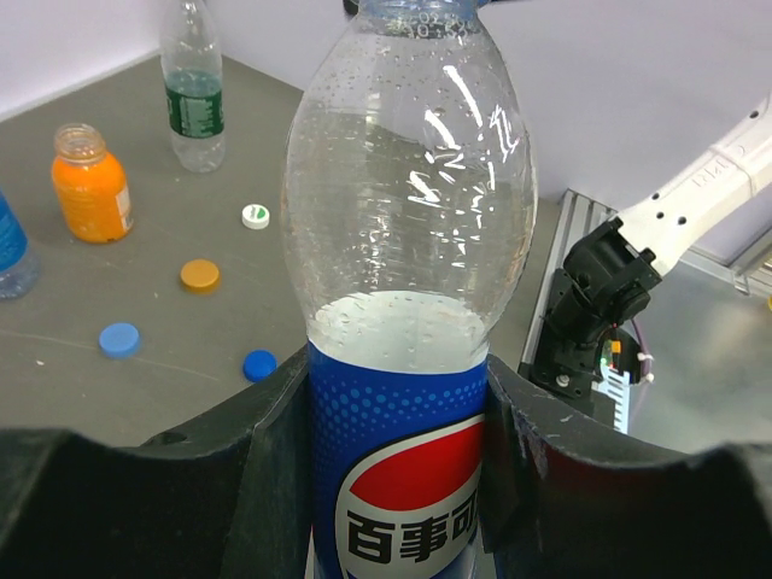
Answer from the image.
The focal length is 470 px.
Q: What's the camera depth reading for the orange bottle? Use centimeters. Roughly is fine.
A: around 44 cm
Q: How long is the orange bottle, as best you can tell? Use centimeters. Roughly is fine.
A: around 12 cm
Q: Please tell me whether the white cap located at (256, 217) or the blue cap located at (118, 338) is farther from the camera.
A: the white cap
